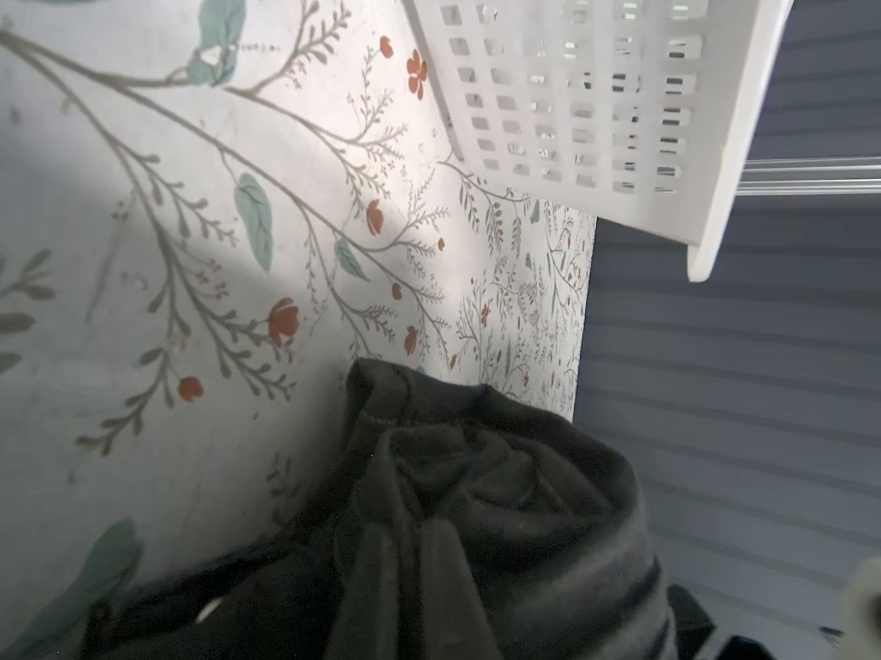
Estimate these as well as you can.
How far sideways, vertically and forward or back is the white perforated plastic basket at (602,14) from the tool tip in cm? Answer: 5.4 centimeters to the right, 9.7 centimeters up and 7.6 centimeters forward.
